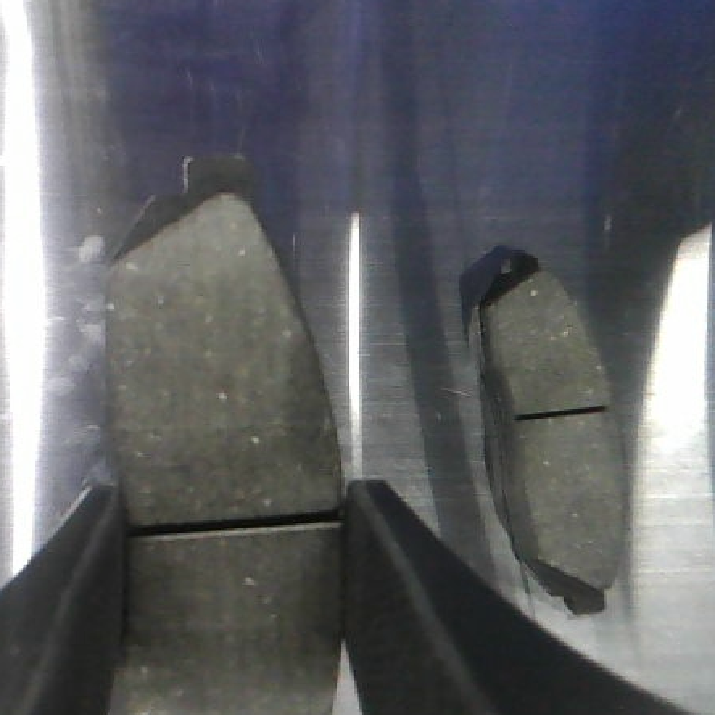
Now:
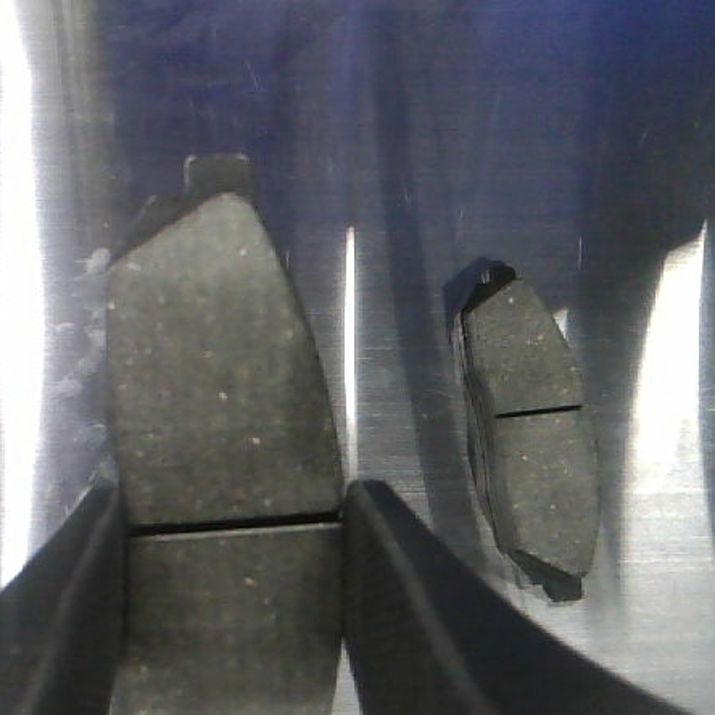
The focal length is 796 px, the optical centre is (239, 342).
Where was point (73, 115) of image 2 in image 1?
[63, 90]
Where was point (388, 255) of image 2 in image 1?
[401, 242]
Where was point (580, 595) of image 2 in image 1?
[603, 607]
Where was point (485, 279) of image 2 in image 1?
[506, 269]
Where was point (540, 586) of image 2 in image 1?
[560, 598]
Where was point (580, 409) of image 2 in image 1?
[605, 411]
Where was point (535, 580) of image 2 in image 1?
[555, 591]
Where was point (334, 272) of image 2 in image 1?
[342, 262]
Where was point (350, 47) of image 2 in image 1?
[360, 17]
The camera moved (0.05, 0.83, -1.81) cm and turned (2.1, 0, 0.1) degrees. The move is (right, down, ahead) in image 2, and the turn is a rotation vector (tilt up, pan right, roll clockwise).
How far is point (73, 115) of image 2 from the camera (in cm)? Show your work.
Same point in image 1: (63, 90)
Lens distortion: small
Corrected for the turn = (63, 90) rotated by (-2.1, 0, -0.1) degrees = (64, 122)
Disparity in x = 64 − 73 = -9 px, too small to triangulate
Depth by eye ≈ 31.4 cm
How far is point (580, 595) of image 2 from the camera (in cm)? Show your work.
Same point in image 1: (603, 607)
Lens distortion: small
Corrected for the turn = (603, 607) rotated by (-2.1, 0, -0.1) degrees = (608, 639)
Disparity in y = 639 − 595 = 44 px
Pixels from centre = 639 − 342 = 297 px
Depth = (focal length × move down − pixels from centre × move ahead) / disparity = (796 × 0.83 − 297 × (-1.81)) / 44 = (660.68 − (-537.57)) / 44 = 1198.25 / 44 = 27.2 cm
